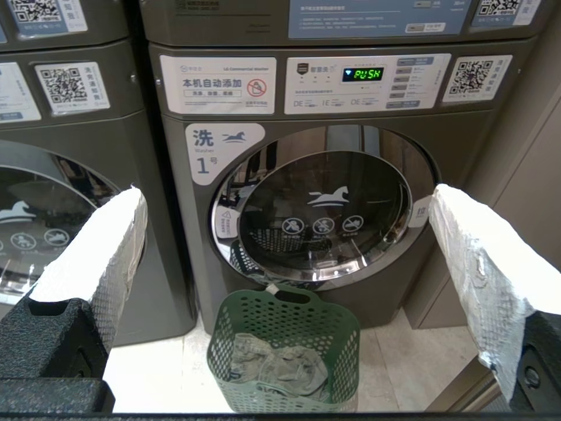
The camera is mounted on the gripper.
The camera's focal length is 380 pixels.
the basket distance from lens:
45.3 inches
which farther the clothes vs the spot at pixel column 252, row 131:
The clothes
extra depth of the spot at pixel column 433, row 320 over the spot at pixel column 505, row 110:
20.1 inches
the spot at pixel column 291, row 297 → the spot at pixel column 224, row 200 length:
15.5 inches
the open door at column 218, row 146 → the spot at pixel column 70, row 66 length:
Not found
